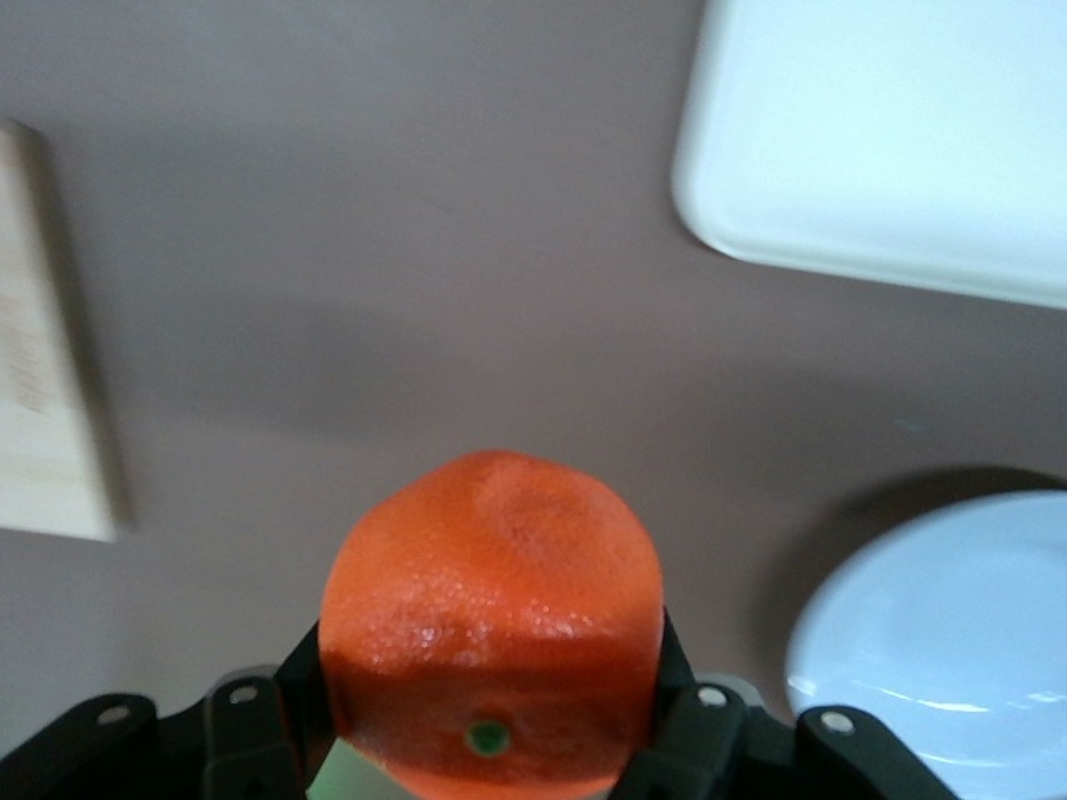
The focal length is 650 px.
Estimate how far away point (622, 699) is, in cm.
12.0
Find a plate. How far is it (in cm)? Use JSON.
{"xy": [936, 632], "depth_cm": 36.2}
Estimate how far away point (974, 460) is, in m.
0.329
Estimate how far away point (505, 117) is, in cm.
28.9
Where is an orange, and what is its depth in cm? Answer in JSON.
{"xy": [490, 624], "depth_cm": 11.7}
